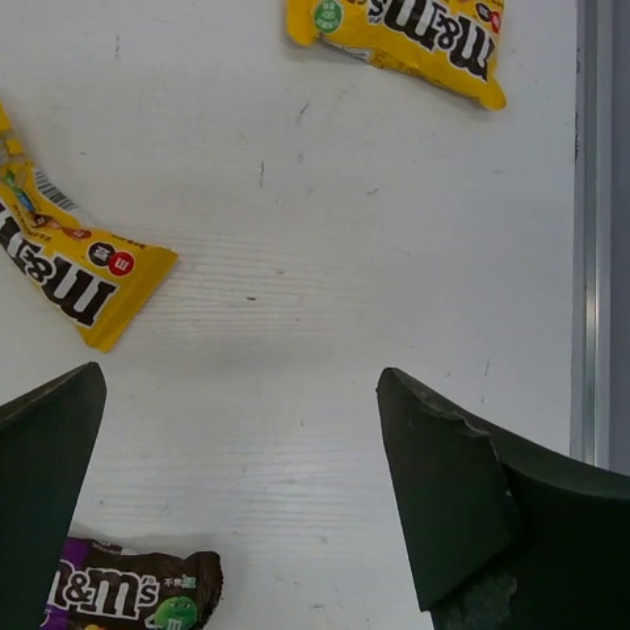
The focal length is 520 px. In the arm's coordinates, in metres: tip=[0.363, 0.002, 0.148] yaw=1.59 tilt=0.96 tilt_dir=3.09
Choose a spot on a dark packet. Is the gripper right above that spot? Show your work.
Dark packet: pixel (108, 587)
Going straight down, the gripper lands at: (226, 369)
Error right in the picture ≈ -0.057 m
Error up in the picture ≈ -0.106 m
Picture right, in the arm's axes = (cos(yaw), sin(yaw)) = (cos(1.59), sin(1.59)) = (-0.019, 1.000)
Picture up, in the arm's axes = (-sin(yaw), cos(yaw)) = (-1.000, -0.019)
Move = error right · picture right + error up · picture up = -0.057 · (-0.019, 1.000) + (-0.106) · (-1.000, -0.019) = (0.107, -0.055) m
Goal = tip + move = (0.363, 0.002) + (0.107, -0.055) = (0.470, -0.053) m
Distance to move = √(0.107² + (-0.055)²) = 0.120 m
Lined up (within 0.02 m)? 0.120 ≥ 0.02, so no
